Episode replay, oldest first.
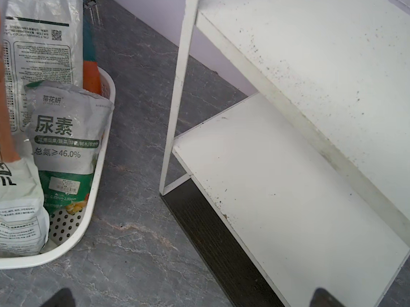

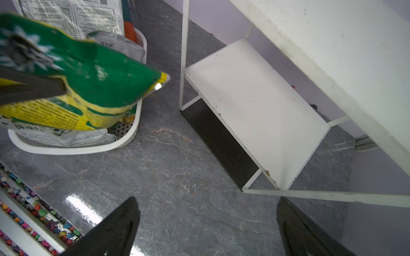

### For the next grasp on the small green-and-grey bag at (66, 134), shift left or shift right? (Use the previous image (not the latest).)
Relative to my fingers, the small green-and-grey bag at (66, 134) is on my left.

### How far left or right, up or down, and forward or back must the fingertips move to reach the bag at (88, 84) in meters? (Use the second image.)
The move that takes the tool tip to the bag at (88, 84), in its own frame, is 0.091 m left, 0.065 m up and 0.048 m forward.

